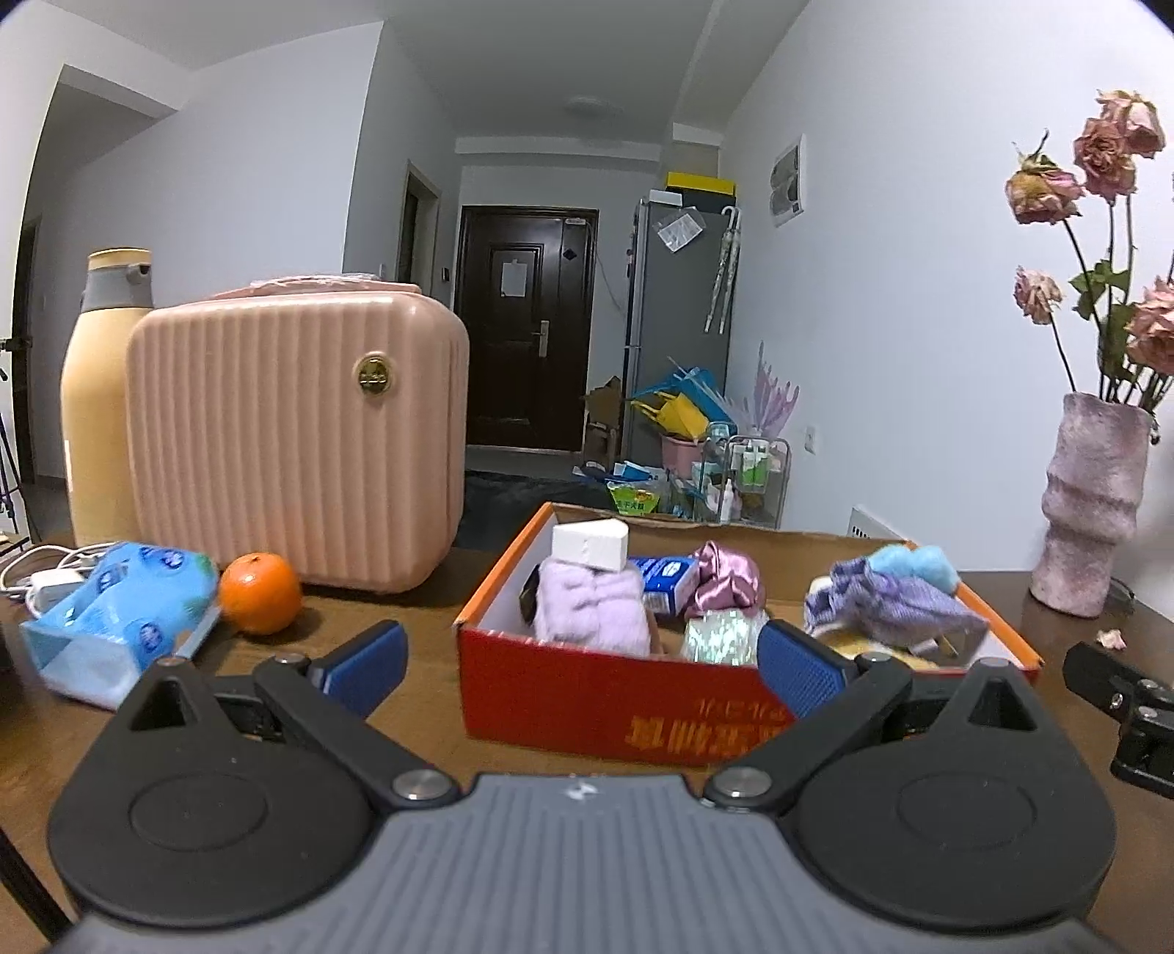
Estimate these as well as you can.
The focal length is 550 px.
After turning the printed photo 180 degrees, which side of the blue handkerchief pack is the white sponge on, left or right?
left

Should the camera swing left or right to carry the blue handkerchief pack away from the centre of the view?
right

